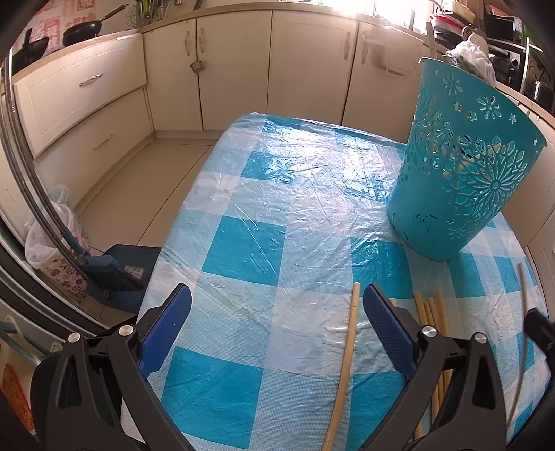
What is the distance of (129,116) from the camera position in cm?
84.8

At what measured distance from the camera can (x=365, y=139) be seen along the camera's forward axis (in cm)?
30.6

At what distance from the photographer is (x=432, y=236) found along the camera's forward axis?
146 millimetres

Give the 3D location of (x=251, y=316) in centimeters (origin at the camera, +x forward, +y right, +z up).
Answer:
(12.5, -1.5, -5.7)

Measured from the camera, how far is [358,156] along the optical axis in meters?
0.266

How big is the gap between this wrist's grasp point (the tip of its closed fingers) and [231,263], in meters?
0.038

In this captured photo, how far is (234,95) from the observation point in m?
0.899

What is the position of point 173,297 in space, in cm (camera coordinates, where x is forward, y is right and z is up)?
(9.1, -5.0, -3.5)

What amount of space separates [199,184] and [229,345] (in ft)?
0.509

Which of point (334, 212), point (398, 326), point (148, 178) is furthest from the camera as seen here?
point (148, 178)

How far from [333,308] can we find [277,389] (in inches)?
2.54

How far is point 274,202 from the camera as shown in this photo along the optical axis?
195mm

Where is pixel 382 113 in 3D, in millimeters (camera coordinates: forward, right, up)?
(810, 498, 525)

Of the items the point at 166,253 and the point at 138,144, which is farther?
the point at 138,144

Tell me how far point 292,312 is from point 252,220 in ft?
0.275

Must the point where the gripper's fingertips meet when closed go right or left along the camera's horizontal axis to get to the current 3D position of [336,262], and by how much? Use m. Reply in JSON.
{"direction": "right", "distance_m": 0.047}

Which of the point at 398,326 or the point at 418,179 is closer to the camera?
the point at 398,326

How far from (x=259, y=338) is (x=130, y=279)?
0.420 meters

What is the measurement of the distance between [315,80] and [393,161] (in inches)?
29.32

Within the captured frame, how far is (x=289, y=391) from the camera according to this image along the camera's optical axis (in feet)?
0.308

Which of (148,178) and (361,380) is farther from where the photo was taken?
(148,178)

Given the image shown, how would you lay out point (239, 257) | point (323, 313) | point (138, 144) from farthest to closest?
point (138, 144)
point (239, 257)
point (323, 313)

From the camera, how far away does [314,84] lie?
792mm

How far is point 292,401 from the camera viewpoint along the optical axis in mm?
89

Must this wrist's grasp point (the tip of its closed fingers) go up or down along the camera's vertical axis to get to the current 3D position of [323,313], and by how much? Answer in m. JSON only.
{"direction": "down", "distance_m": 0.023}

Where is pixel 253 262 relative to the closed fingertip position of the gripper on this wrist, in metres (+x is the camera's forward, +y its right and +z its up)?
(0.021, -0.016, 0.008)

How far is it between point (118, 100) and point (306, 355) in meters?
1.234
